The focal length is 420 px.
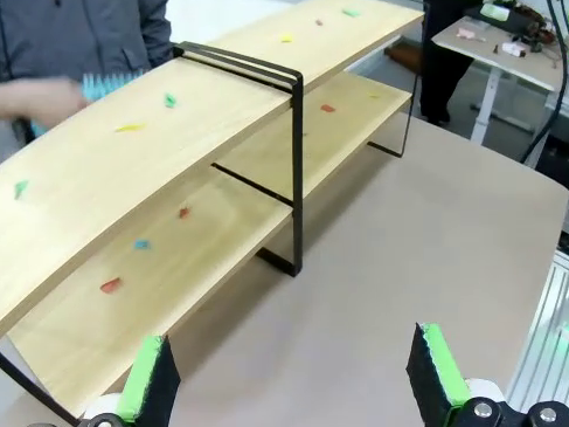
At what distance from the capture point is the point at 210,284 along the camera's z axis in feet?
1.653

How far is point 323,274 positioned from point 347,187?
0.225 meters

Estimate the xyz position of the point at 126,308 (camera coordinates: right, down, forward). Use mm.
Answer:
(-191, 113, 479)

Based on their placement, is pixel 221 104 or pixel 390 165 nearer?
pixel 221 104

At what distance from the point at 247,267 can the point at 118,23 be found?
564 mm

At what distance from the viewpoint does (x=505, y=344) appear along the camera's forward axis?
599mm

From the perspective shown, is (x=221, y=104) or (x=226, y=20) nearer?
(x=221, y=104)

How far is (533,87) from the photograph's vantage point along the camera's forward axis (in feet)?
10.195

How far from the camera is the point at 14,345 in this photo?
43.4cm

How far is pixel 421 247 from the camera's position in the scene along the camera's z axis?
29.36 inches

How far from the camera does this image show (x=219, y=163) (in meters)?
0.664

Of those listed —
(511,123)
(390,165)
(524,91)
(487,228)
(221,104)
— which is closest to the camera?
(221,104)

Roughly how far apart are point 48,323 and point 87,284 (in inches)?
2.86

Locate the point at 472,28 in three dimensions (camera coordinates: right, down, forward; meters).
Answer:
(0.910, -0.913, 1.800)

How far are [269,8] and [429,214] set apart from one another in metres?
1.286

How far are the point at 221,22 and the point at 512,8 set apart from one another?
1754mm

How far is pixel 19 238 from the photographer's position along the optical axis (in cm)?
31.6

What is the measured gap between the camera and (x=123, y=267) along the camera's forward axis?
0.522 m

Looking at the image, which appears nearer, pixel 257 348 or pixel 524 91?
pixel 257 348

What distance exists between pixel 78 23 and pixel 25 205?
1.755ft

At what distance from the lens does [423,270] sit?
70.7cm

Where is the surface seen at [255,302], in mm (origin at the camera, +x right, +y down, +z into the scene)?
(-47, 142, 670)

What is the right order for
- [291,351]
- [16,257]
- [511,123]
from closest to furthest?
[16,257]
[291,351]
[511,123]
